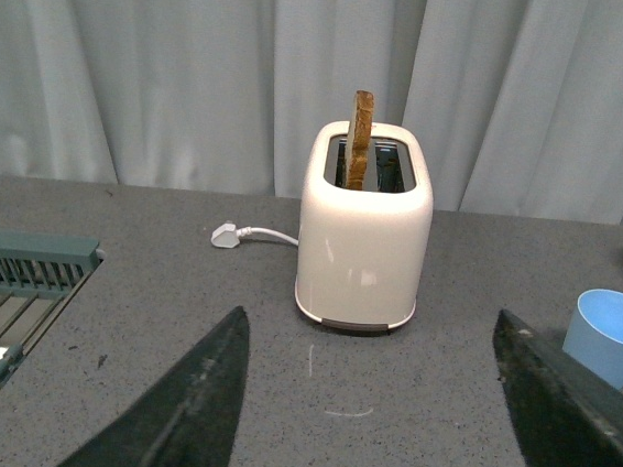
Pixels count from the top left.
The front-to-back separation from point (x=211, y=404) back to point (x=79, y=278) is 53.4cm.
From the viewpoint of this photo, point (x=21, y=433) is 37.3cm away.
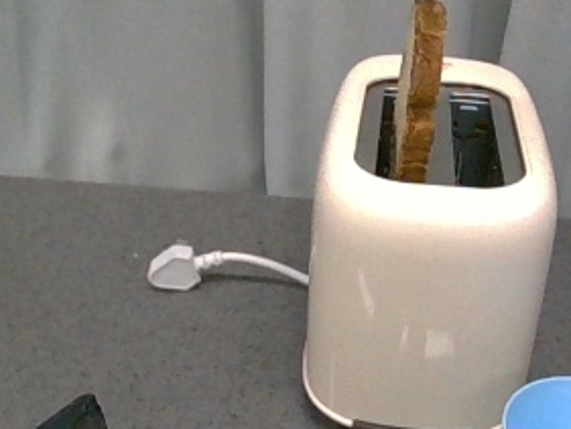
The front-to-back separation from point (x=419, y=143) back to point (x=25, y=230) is 28.9cm.
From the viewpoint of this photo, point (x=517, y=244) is 39.7cm away.
